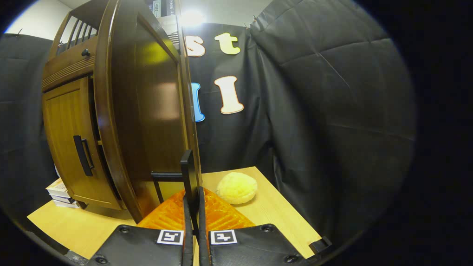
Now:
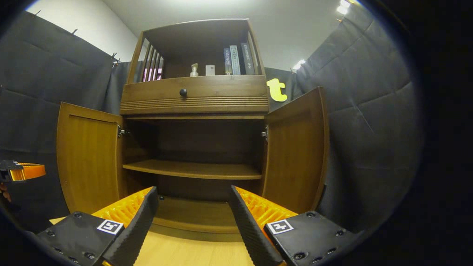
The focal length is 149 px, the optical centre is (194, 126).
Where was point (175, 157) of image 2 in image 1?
hidden
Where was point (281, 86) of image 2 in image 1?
[233, 40]
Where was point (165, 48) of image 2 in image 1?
[93, 19]
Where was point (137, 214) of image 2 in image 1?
on the gripper
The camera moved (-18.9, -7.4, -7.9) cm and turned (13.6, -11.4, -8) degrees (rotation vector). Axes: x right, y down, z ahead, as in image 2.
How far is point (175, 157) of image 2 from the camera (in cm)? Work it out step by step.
Match in image 1: hidden, so can't triangulate
Estimated depth: about 87.7 cm
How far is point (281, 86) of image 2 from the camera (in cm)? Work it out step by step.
Match in image 1: (233, 40)
Lens distortion: too large to triangulate
Estimated depth: about 125.6 cm
